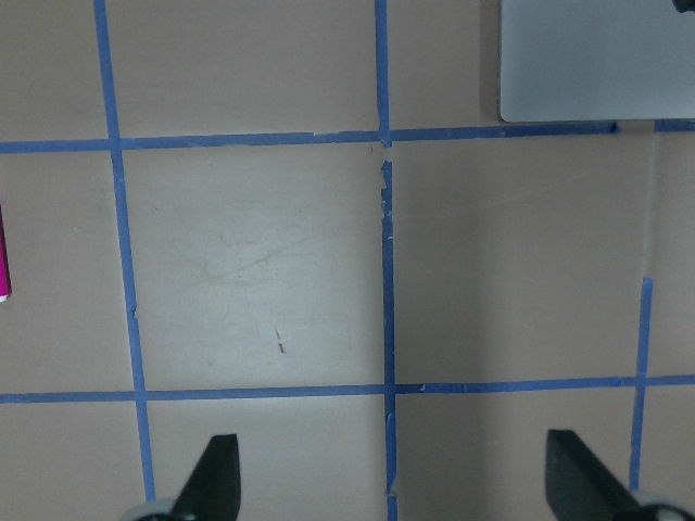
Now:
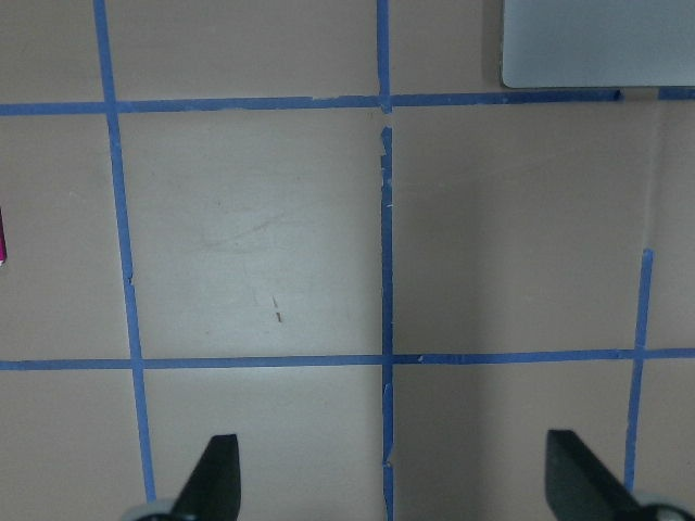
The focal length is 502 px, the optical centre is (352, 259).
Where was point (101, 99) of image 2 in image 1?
[105, 136]
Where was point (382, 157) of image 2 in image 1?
[383, 191]
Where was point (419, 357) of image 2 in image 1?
[421, 386]
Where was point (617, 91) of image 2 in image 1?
[614, 124]
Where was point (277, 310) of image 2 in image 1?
[279, 342]
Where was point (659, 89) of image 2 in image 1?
[656, 122]
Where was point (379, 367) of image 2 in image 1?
[381, 396]
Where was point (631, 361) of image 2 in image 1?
[633, 389]
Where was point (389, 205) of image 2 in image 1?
[390, 237]
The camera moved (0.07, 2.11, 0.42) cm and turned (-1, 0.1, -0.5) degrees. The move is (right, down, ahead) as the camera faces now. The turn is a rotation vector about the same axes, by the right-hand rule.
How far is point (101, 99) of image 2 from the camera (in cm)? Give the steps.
Same point in image 1: (105, 136)
Lens distortion: small
Without the rotation = (105, 136) rotated by (1, -0.1, 0.5) degrees = (104, 124)
Parallax in y = 124 - 99 = 25 px
Pixels from centre = 124 - 259 = -135 px
Depth = (focal length * move down - pixels from centre * move ahead) / parallax = (502 * 2.11 - (-135) * 0.42) / 25 = (1059.22 - (-56.7)) / 25 = 1115.92 / 25 = 44.6 cm
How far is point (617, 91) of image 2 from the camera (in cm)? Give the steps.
Same point in image 1: (614, 124)
Lens distortion: small
Without the rotation = (614, 124) rotated by (1, -0.1, 0.5) degrees = (615, 117)
Parallax in y = 117 - 91 = 26 px
Pixels from centre = 117 - 259 = -142 px
Depth = (focal length * move down - pixels from centre * move ahead) / parallax = (502 * 2.11 - (-142) * 0.42) / 26 = (1059.22 - (-59.64)) / 26 = 1118.86 / 26 = 43.0 cm
